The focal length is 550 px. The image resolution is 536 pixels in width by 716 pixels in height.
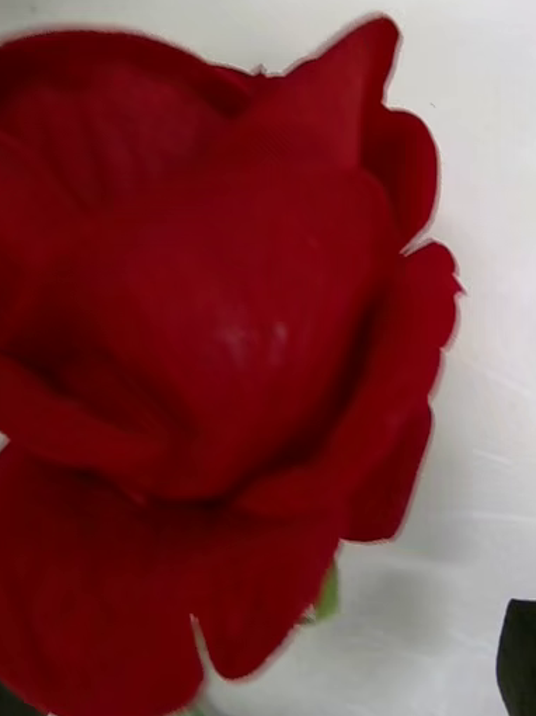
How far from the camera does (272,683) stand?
0.122 m

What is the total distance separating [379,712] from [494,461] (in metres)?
0.061

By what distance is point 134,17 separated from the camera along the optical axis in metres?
0.108

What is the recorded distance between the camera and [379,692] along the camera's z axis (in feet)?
0.400

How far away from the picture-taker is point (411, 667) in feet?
0.399

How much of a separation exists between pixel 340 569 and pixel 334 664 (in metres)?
0.022

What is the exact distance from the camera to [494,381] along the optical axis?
0.116m

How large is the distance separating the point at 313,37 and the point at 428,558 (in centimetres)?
11.1

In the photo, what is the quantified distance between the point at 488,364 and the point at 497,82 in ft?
0.188

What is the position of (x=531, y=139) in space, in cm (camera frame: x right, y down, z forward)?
(5.4, -4.4, 11.1)

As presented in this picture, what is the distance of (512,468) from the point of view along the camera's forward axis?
11.7 cm

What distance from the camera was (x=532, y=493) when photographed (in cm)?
11.8

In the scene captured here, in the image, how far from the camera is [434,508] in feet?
0.388

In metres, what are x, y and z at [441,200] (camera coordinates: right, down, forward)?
(0.035, -0.032, 0.112)
